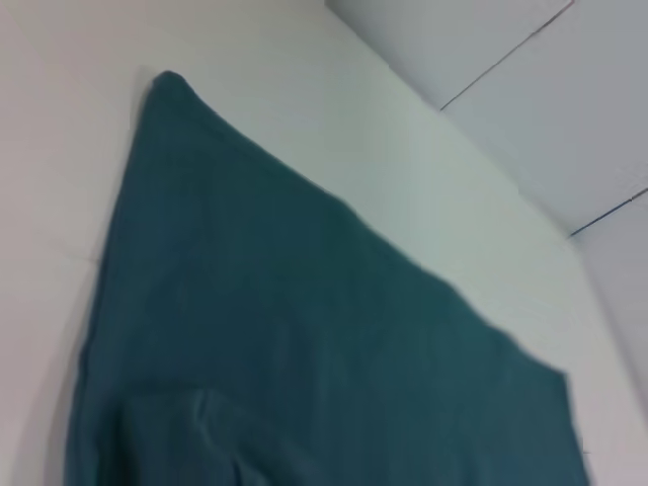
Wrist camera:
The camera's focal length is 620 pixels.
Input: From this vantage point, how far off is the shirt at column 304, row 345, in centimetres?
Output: 37.6 centimetres.
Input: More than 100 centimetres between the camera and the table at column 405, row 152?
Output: No.
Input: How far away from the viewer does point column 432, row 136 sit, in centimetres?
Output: 81.2 centimetres.
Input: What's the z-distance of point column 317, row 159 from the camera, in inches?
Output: 20.9 inches.
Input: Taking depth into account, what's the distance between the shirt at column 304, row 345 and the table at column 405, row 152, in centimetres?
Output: 38.3 centimetres.
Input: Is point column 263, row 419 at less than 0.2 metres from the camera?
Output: No.
